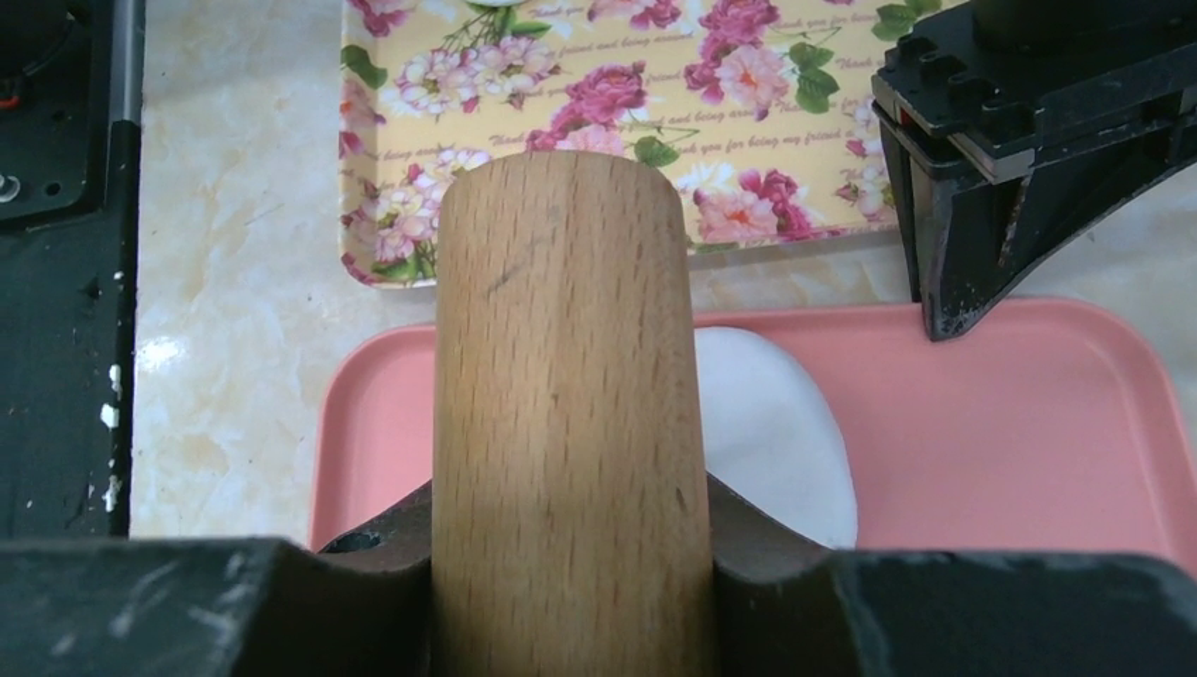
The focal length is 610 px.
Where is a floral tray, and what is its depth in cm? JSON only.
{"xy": [712, 88], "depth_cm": 26.8}
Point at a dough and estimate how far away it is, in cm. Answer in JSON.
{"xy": [771, 430], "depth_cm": 22.0}
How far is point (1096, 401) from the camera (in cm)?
22.3
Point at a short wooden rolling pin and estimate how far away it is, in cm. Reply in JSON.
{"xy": [570, 528], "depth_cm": 6.6}
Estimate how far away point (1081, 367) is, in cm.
22.8
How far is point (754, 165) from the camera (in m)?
0.257
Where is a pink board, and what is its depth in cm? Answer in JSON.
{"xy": [1011, 423], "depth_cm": 22.3}
